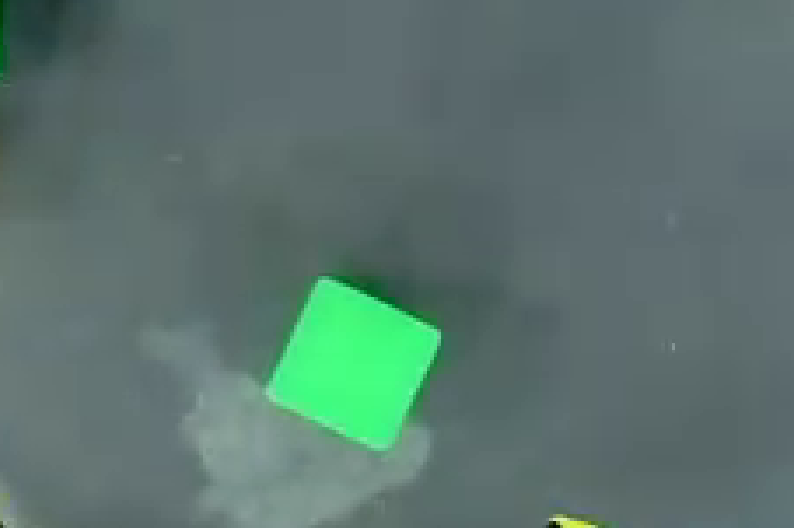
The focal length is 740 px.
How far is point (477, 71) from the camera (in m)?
0.182
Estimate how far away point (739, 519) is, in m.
0.174
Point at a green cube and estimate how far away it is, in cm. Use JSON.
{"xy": [358, 358], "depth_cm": 15.5}
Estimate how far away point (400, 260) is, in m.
0.182
